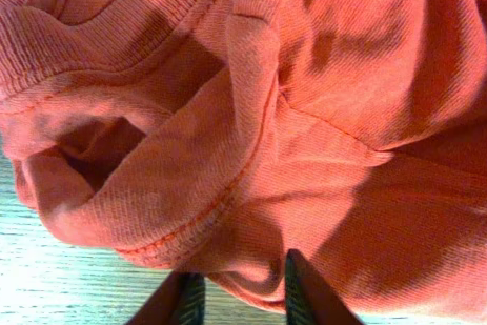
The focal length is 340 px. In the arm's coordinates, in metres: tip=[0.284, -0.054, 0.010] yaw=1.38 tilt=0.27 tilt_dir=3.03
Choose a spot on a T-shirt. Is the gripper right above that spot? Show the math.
T-shirt: at (254, 107)
Going straight down, the gripper lands at: (243, 267)
Offset right in the image ~ 0.002 m
Offset up in the image ~ 0.045 m
Image right, in the arm's axes = (cos(yaw), sin(yaw)) = (cos(1.38), sin(1.38)) = (0.190, 0.982)
Image up, in the arm's axes = (-sin(yaw), cos(yaw)) = (-0.982, 0.190)
Move = offset right * image right + offset up * image up = 0.002 * (0.190, 0.982) + 0.045 * (-0.982, 0.190) = (-0.044, 0.011) m
New position = tip + move = (0.284, -0.054) + (-0.044, 0.011) = (0.240, -0.043) m
Length of the move = sqrt((-0.044)**2 + 0.011**2) = 0.045 m
Lined up (within 0.02 m)? 0.045 >= 0.02, so no
